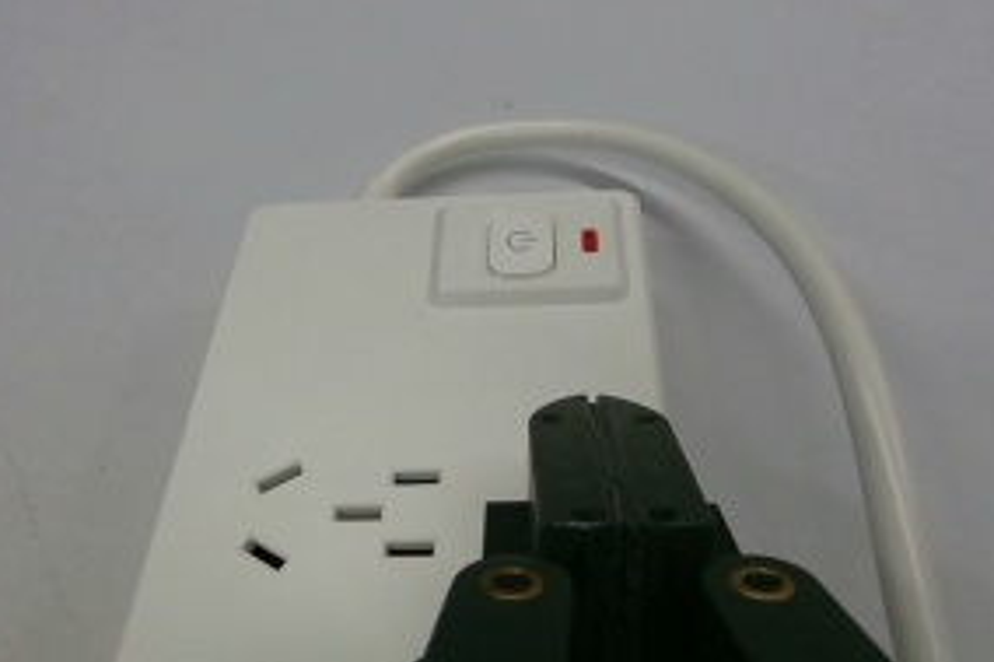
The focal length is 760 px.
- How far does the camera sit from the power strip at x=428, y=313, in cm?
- That's 15 centimetres.
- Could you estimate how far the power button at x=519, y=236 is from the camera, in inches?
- 6 inches, roughly.
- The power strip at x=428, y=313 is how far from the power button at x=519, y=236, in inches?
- It's about 1 inch.
